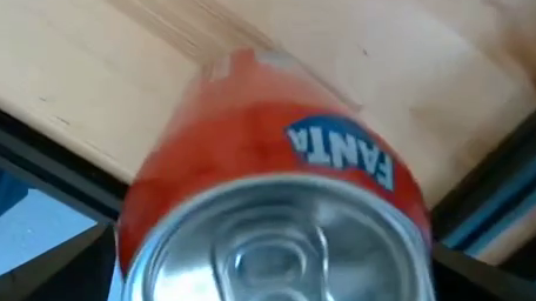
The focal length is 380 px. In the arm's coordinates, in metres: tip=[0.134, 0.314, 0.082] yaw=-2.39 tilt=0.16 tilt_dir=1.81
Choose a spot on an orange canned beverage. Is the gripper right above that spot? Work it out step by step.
Orange canned beverage: at (275, 234)
Going straight down, the gripper lands at: (252, 241)
Gap right in the picture ≈ 0.003 m
Gap up in the picture ≈ 0.026 m
Picture right, in the arm's axes = (cos(yaw), sin(yaw)) = (cos(-2.39), sin(-2.39)) = (-0.731, -0.683)
Picture up, in the arm's axes = (-sin(yaw), cos(yaw)) = (0.683, -0.731)
Move = gap right × picture right + gap up × picture up = 0.003 × (-0.731, -0.683) + 0.026 × (0.683, -0.731) = (0.016, -0.021) m
Target = tip + move = (0.134, 0.314) + (0.016, -0.021) = (0.150, 0.293) m
Length of the move = √(0.016² + (-0.021)²) = 0.026 m
Lined up (within 0.02 m)? 0.026 ≥ 0.02, so no
